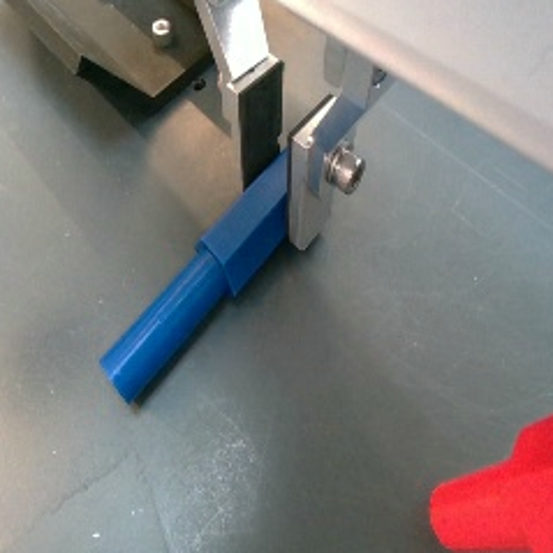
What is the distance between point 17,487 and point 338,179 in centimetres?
13.1

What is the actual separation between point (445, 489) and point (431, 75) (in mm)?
92

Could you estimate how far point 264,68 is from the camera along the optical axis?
0.138 metres

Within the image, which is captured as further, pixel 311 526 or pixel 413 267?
pixel 413 267

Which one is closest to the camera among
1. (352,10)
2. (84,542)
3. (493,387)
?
(352,10)

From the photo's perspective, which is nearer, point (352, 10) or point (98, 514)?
point (352, 10)

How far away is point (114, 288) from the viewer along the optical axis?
140 millimetres

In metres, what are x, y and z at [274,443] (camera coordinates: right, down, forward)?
(-0.001, 0.042, 0.122)

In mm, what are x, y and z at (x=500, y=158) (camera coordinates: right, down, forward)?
(108, -43, 177)

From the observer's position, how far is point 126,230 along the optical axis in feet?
0.494

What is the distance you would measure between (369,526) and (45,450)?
0.352ft

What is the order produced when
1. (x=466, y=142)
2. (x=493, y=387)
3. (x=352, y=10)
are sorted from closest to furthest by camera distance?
1. (x=352, y=10)
2. (x=493, y=387)
3. (x=466, y=142)

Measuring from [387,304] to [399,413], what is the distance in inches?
1.25

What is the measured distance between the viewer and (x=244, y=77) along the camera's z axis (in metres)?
0.135

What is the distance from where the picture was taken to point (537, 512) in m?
0.071

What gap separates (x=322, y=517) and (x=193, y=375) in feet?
0.183

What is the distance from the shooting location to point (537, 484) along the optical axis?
70 millimetres

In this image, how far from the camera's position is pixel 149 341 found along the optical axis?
0.128m

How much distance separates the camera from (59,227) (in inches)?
5.87

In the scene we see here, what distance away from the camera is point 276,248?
0.495ft

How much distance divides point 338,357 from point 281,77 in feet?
0.280

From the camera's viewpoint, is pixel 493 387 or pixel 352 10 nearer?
pixel 352 10

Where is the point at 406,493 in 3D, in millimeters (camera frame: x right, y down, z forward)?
(42, 53, 118)
